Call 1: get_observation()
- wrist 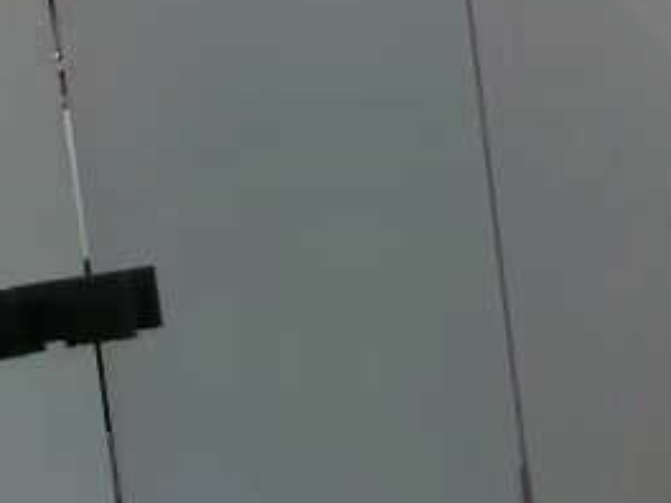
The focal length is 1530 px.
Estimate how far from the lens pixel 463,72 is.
72.0 cm
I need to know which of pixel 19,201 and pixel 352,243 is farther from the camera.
pixel 19,201
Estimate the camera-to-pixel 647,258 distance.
63.8 cm
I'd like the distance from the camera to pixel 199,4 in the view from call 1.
90.0 cm
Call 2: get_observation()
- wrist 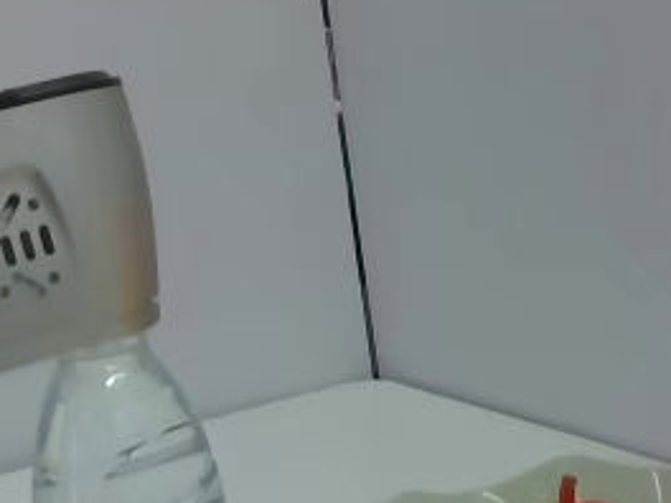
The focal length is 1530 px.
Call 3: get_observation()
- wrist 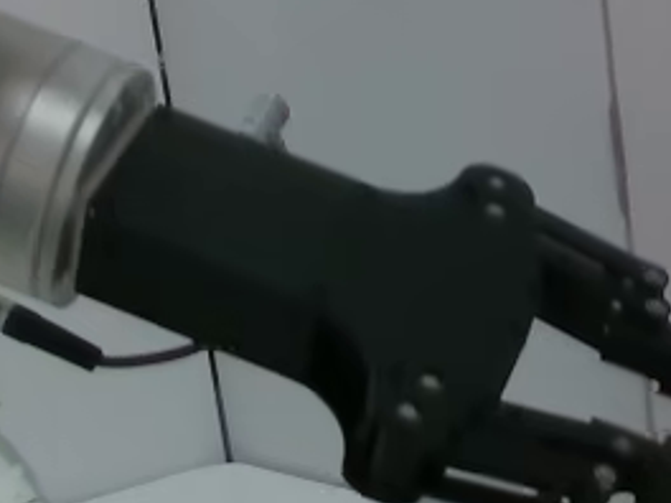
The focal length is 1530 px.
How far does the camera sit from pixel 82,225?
31.9 cm
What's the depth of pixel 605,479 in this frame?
32.9 cm
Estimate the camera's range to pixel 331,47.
84.1 cm
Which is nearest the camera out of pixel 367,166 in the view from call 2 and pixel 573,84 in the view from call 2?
pixel 573,84 in the view from call 2
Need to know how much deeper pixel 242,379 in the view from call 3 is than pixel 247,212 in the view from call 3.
67.7 cm
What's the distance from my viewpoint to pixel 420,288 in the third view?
32.3 cm
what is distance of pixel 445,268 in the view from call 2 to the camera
92.4 cm
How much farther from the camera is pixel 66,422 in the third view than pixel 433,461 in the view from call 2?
15.1 cm
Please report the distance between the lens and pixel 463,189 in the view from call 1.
72.6 cm
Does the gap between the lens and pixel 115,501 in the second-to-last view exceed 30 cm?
yes
